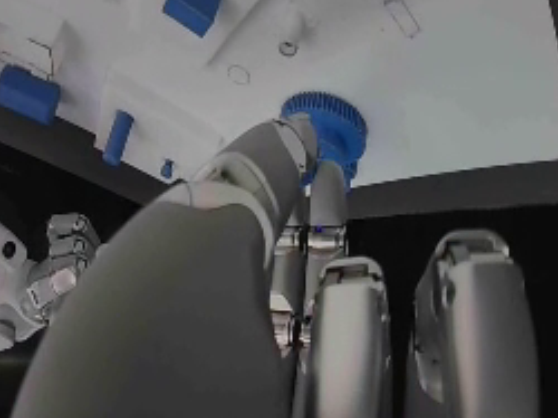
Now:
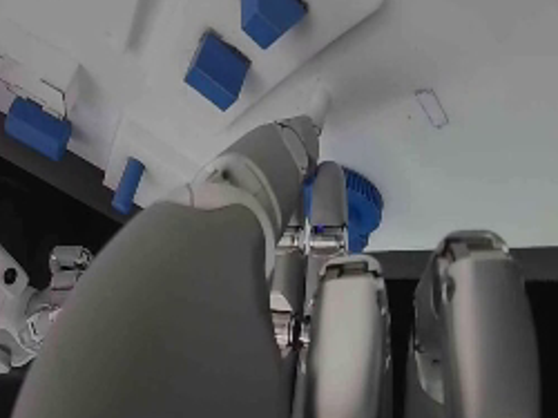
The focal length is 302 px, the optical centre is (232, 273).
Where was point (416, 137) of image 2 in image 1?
[391, 51]
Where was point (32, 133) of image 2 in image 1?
[21, 99]
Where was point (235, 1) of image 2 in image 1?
out of view
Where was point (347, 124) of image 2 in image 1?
[322, 44]
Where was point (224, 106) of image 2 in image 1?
[201, 31]
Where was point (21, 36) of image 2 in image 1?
[6, 0]
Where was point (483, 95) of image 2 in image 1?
out of view
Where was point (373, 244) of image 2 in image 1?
[361, 176]
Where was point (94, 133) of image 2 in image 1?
[83, 93]
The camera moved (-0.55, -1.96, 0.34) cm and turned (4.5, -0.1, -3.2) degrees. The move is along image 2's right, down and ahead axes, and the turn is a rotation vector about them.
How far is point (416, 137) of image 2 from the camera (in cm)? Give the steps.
In image 1: (391, 51)
Lens distortion: too large to triangulate
Estimated depth ≈ 11.7 cm
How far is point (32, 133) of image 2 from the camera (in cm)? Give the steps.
In image 1: (21, 99)
Lens distortion: too large to triangulate
Estimated depth ≈ 22.7 cm
